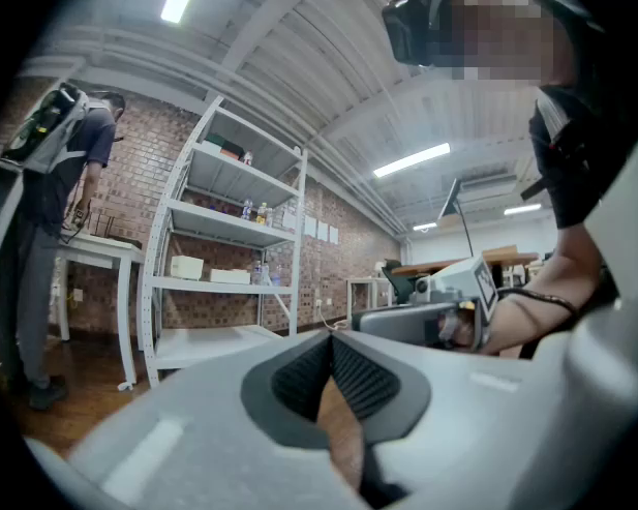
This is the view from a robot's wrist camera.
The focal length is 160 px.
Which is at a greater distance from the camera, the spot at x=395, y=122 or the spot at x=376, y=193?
the spot at x=376, y=193
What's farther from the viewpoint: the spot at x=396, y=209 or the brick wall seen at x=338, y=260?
the spot at x=396, y=209
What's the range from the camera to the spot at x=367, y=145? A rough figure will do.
2.2 meters
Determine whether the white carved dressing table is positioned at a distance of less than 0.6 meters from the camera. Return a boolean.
not in the image
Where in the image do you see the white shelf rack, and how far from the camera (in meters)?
x=230, y=225, 0.9 meters
